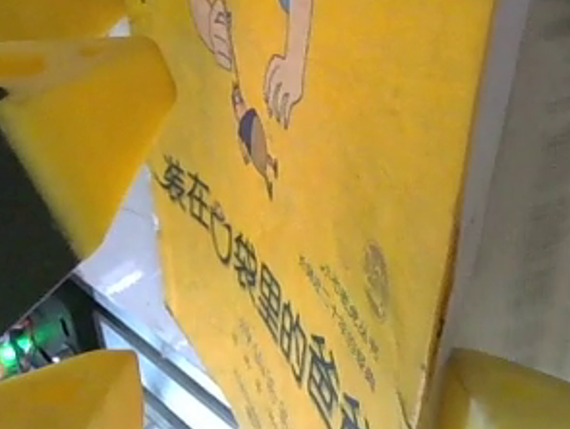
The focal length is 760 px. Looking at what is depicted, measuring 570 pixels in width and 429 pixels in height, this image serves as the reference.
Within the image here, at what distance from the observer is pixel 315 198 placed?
0.390 feet

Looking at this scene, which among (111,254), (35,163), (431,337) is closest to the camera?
(431,337)

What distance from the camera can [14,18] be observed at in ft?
0.603

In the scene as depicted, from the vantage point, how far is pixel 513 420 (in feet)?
0.250

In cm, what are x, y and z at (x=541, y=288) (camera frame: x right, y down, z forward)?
(4.7, 1.3, 14.1)

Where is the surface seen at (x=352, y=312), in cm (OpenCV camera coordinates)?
(1.0, 1.4, 11.4)

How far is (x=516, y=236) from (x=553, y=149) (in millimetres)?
20

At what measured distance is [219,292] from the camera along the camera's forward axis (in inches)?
7.28

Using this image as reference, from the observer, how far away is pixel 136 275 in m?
0.282

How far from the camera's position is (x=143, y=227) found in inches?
10.23

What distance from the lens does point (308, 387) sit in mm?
139

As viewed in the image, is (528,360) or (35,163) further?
(528,360)

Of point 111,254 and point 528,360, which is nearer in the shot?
point 528,360

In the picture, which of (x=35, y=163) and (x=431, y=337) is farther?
(x=35, y=163)

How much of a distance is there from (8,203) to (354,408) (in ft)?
0.209

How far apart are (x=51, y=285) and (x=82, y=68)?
0.038 m

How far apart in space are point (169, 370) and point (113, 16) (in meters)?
0.152

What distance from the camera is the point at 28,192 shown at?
123mm

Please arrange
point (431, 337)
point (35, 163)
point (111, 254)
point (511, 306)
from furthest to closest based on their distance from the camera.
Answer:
point (111, 254), point (511, 306), point (35, 163), point (431, 337)

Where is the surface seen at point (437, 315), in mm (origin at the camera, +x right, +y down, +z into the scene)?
(18, 12, 92)

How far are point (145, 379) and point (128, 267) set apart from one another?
58 millimetres

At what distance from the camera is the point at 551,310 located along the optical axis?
0.462 feet

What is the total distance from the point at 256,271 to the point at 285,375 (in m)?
0.021
